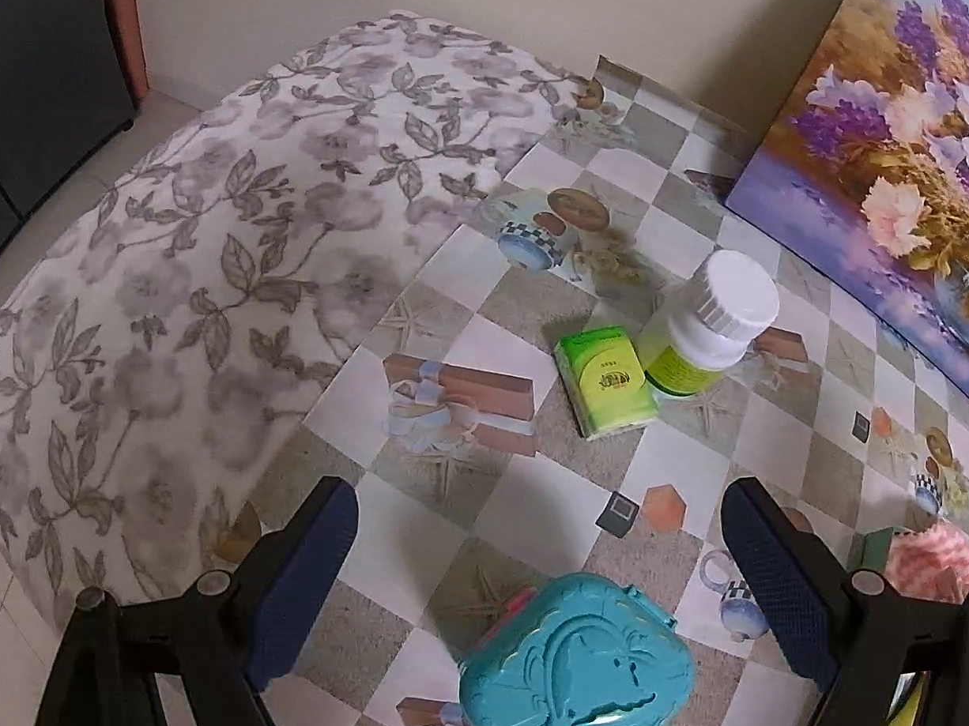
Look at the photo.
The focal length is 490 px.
[request] I need the image direction: is the green tissue pack up or down from the teal case at <578, 680> in this shot?
[reply] up
[request] width of the green tissue pack less than 20 millimeters?
[reply] nope
[request] Hey, how would you shift the teal case at <578, 680> so it ends up where the white-capped bottle at <705, 336> is? Use the camera's left/right, up/down and forward/back. A rough figure will do.
[reply] right by 76 millimeters, up by 131 millimeters, forward by 101 millimeters
[request] Toward the teal case at <578, 680>: does the green tissue pack go closer to the camera or farther from the camera?
[reply] closer
